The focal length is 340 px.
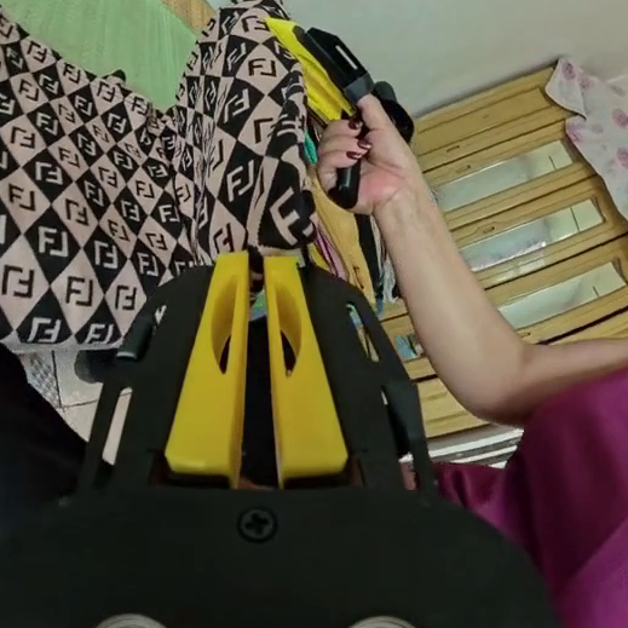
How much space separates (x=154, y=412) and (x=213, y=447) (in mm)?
16

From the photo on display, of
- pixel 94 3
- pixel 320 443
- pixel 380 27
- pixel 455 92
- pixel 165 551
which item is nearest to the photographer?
pixel 165 551

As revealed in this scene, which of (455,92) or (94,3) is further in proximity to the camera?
(455,92)

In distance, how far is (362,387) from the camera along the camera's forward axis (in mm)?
83

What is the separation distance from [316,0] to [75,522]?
1648 millimetres

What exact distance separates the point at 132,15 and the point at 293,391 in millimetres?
900

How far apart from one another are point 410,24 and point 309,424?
74.36 inches

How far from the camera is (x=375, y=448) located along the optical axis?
0.233ft

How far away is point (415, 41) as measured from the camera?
4.455 feet

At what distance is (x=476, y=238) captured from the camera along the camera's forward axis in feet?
6.904

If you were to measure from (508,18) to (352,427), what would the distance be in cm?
223.6

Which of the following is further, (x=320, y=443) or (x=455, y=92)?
(x=455, y=92)

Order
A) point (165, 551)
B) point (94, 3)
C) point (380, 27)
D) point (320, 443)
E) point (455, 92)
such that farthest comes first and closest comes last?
point (455, 92) > point (380, 27) > point (94, 3) > point (320, 443) > point (165, 551)

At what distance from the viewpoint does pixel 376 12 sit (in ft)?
3.765

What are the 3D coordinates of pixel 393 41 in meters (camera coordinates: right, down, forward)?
(0.459, -1.327, 1.344)

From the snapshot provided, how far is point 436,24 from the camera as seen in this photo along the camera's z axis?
1263 mm

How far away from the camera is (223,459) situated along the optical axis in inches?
2.54

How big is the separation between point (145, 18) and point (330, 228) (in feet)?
2.688

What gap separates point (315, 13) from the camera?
1.096 m

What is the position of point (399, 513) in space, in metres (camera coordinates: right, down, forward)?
(0.016, 0.036, 0.056)

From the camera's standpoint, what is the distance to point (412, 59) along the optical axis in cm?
148.5

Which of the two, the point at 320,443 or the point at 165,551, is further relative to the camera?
the point at 320,443

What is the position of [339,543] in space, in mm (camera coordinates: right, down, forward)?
(6, 39, 51)
